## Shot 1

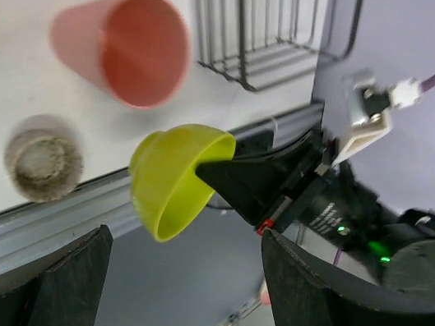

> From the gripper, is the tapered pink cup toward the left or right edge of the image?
left
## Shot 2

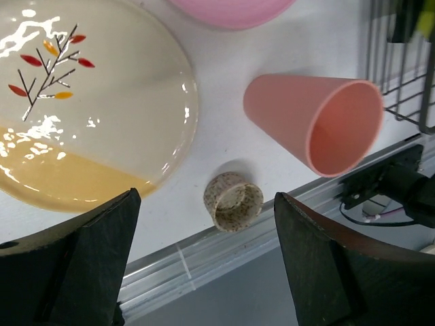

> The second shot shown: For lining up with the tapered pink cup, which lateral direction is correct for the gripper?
right
